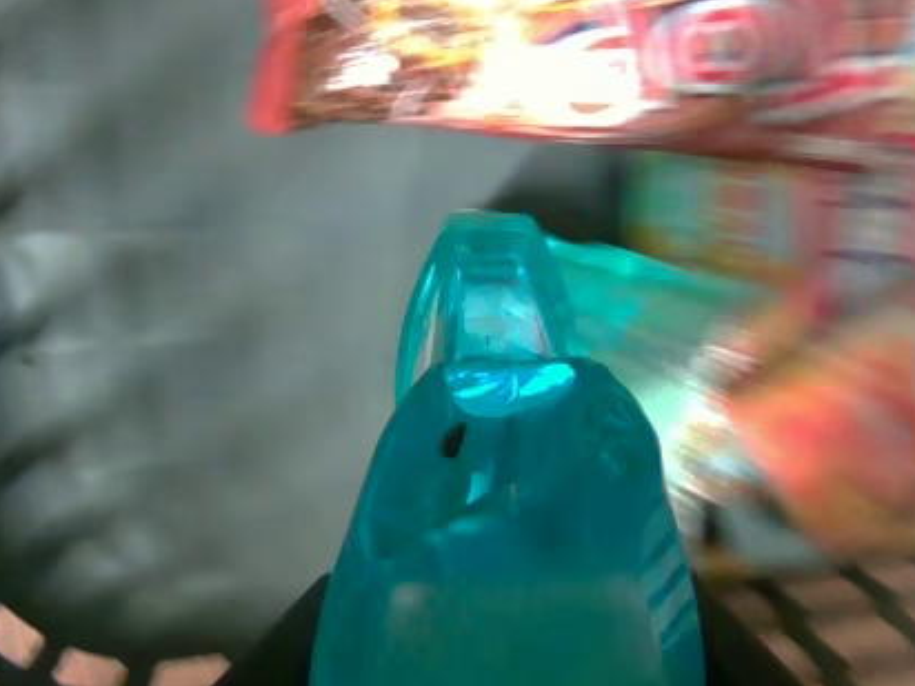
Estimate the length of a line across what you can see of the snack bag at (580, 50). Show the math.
Actual size ≈ 18.3 cm
Opposite edges: (269, 31), (910, 71)
Size in the image = √((910 - 269)² + (71 - 31)²) = 642 px
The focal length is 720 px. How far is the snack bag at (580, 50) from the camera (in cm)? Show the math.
Distance from the camera = focal length · actual size / size in the image = 720 · 18.3 / 642 = 20.5 cm
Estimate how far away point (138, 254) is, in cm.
20.6
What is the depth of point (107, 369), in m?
0.21
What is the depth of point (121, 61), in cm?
19.2
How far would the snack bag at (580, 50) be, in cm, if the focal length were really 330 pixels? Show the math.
Distance from the camera = focal length · actual size / size in the image = 330 · 18.3 / 642 = 9.4 cm
